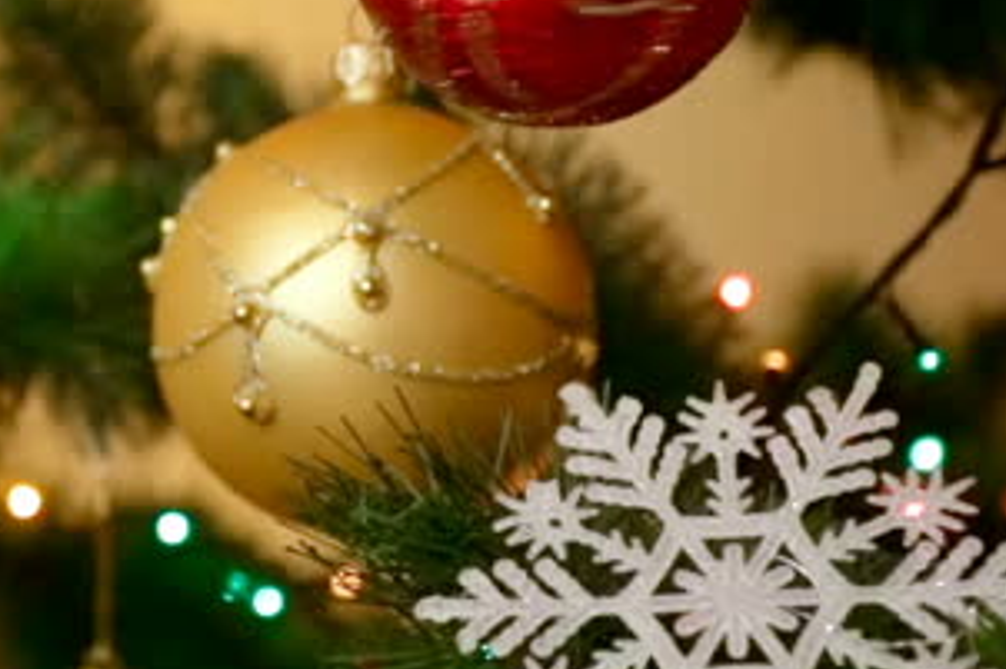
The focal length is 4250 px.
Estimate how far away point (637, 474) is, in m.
0.67
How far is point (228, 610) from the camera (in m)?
1.13
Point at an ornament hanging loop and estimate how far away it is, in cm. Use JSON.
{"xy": [104, 624], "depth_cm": 104.0}
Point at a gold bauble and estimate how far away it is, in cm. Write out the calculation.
Pixel: (364, 291)
Opposite edges: (158, 344), (577, 237)
Size in pixels = √((577 - 158)² + (344 - 237)²) = 432 px
Actual size ≈ 8.6 cm
Depth = focal length · actual size / size in pixels = 4250 · 8.6 / 432 = 84.6 cm
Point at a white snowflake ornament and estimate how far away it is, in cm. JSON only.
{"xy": [731, 614], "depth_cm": 65.9}
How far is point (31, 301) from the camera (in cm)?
98.5
